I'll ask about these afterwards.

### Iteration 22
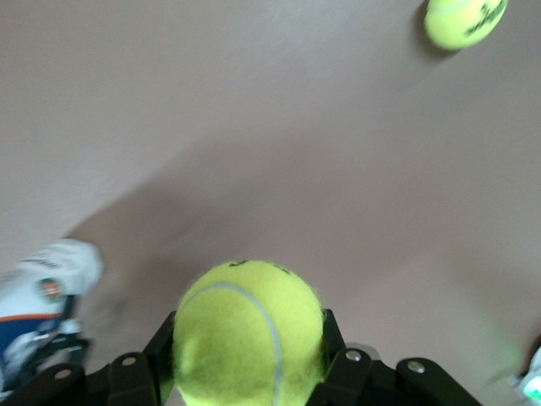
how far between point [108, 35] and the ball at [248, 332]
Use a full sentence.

The ball at [248, 332] lies at a distance from point [108, 35] of about 37.0 cm.

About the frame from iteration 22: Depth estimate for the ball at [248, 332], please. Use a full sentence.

The estimated depth of the ball at [248, 332] from the camera is 11.5 cm.


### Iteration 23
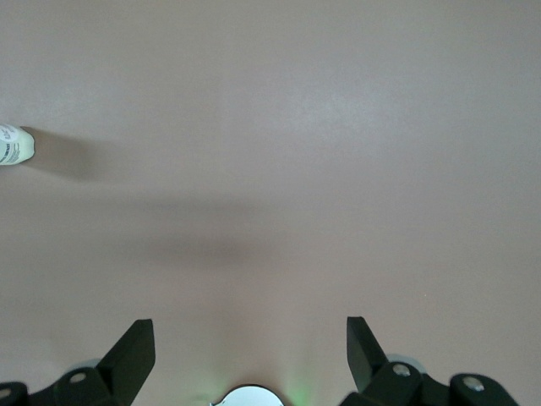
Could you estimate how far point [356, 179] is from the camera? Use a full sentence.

The camera's distance to point [356, 179] comes out to 62.6 cm.

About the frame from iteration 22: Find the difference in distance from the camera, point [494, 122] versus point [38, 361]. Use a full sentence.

Point [494, 122] is more remote from the camera than point [38, 361] by 8.6 cm.

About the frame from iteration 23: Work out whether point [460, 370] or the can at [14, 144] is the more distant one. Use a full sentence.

Ranking point [460, 370] and the can at [14, 144] by depth, the farther comes out as point [460, 370].

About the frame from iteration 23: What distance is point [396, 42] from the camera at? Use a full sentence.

Relative to the camera, point [396, 42] sits at a depth of 58.1 cm.

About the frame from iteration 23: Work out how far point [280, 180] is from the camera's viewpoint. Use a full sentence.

Point [280, 180] is at a depth of 62.9 cm.

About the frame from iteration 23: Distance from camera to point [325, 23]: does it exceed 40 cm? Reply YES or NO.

YES

